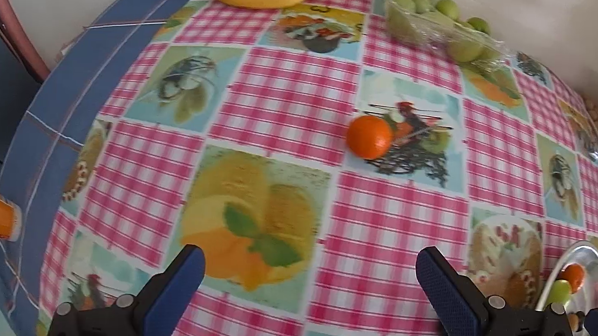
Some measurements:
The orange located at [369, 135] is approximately 1.4 inches in width.
